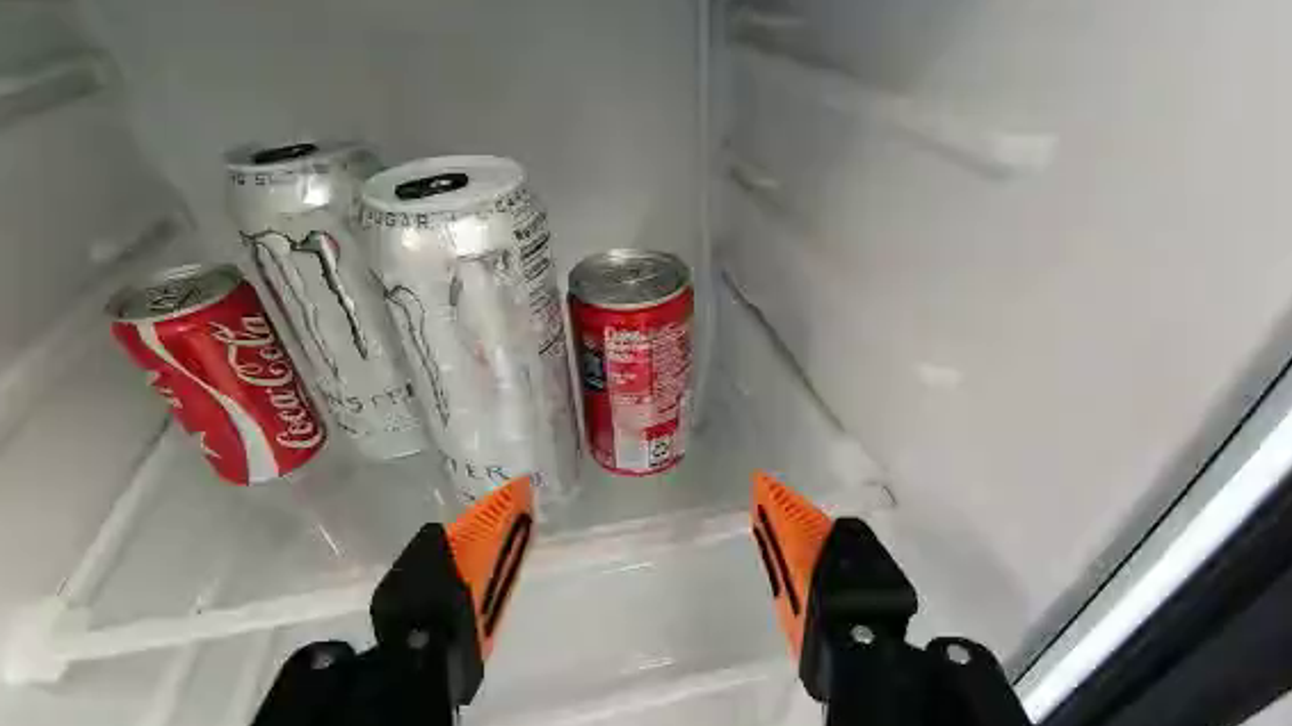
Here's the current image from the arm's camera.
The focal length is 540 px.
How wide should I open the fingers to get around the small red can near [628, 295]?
About 5.1 centimeters
